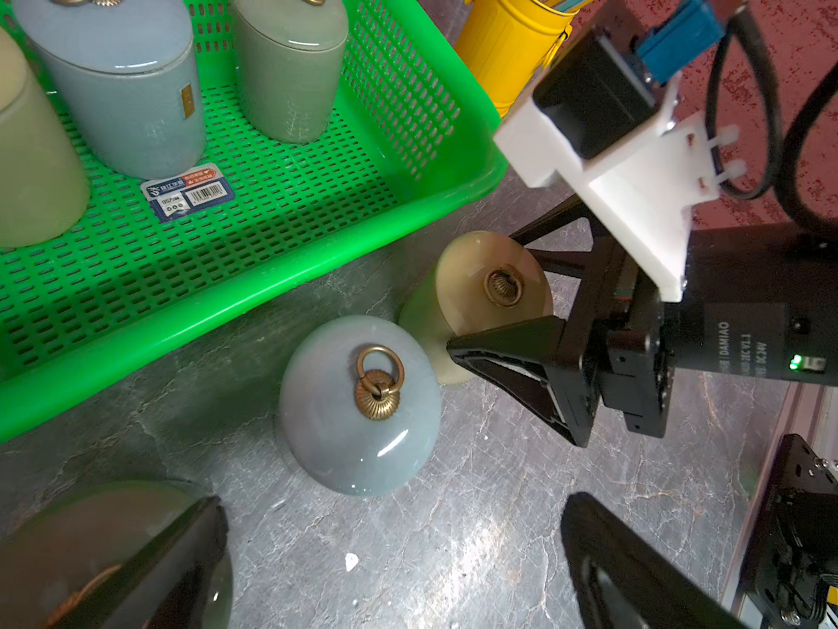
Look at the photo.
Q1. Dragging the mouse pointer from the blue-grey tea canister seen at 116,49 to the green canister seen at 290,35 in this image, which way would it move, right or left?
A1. right

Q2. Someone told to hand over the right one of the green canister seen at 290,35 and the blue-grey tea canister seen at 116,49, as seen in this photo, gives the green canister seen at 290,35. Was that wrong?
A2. no

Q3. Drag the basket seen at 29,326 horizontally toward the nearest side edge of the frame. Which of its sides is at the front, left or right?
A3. left

